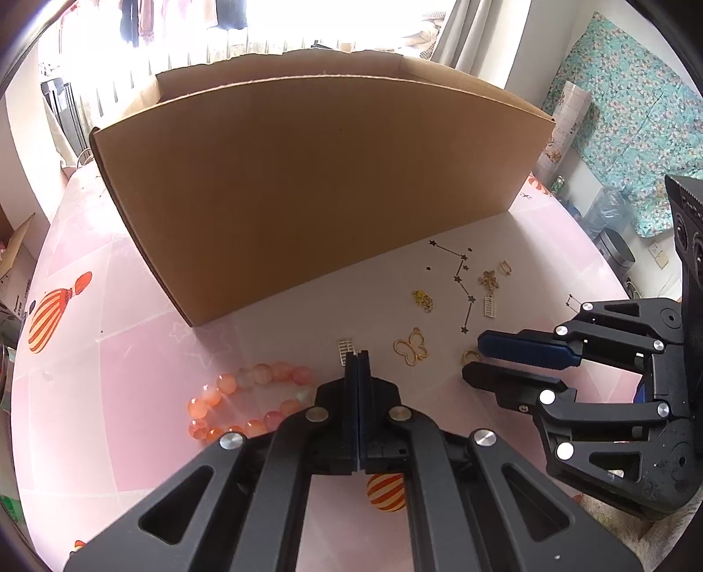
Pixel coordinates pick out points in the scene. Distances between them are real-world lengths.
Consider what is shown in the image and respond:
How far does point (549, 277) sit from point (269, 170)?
0.231m

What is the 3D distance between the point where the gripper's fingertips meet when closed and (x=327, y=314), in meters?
0.032

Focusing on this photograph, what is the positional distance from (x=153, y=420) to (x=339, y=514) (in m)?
0.100

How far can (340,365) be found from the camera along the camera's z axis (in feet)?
0.429

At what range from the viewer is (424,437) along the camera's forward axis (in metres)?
0.066

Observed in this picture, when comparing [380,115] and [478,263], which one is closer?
[380,115]

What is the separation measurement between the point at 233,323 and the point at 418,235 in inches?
5.18

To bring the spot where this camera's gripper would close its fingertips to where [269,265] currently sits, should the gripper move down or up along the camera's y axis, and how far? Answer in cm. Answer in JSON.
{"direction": "up", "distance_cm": 5.0}

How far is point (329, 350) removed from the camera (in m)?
0.135

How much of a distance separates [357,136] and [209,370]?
12.6 centimetres

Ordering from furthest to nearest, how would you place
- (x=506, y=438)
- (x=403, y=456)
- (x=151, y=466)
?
(x=506, y=438) > (x=151, y=466) > (x=403, y=456)

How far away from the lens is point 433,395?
0.127 meters

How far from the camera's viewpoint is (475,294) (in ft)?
0.548

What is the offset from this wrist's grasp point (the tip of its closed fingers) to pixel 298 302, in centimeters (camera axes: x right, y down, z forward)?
(-2.9, -3.2, 1.7)

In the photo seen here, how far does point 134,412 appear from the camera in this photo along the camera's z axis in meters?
0.098

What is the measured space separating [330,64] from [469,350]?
306 millimetres

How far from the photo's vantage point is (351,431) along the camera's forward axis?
0.238 feet

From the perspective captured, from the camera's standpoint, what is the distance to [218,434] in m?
0.100

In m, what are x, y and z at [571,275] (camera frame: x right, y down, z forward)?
(0.217, -0.022, 0.200)

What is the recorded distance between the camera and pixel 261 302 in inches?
5.69

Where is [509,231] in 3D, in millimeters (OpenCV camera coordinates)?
(148, -61, 216)

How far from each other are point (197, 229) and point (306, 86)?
0.063 metres

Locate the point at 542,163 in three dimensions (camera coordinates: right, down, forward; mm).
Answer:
(1190, -831, 1211)

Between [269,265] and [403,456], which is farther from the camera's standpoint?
[269,265]

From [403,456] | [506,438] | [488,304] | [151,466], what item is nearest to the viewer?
[403,456]

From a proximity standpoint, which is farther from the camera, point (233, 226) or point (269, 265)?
point (269, 265)

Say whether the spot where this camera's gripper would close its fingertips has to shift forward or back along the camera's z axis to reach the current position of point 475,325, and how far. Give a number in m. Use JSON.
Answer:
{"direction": "forward", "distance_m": 0.023}
